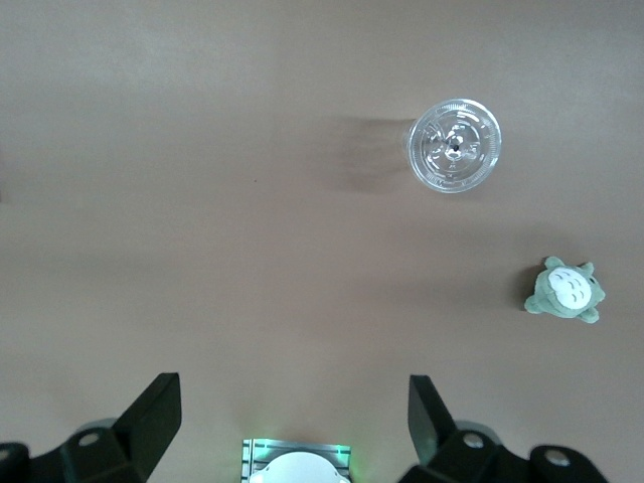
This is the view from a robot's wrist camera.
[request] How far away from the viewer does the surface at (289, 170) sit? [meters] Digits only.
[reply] 0.563
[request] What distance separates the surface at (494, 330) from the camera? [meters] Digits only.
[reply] 0.643
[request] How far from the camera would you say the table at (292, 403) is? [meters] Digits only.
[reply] 0.684
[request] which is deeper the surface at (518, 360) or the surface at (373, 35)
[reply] surface at (518, 360)
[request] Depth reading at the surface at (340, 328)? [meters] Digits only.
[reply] 0.640
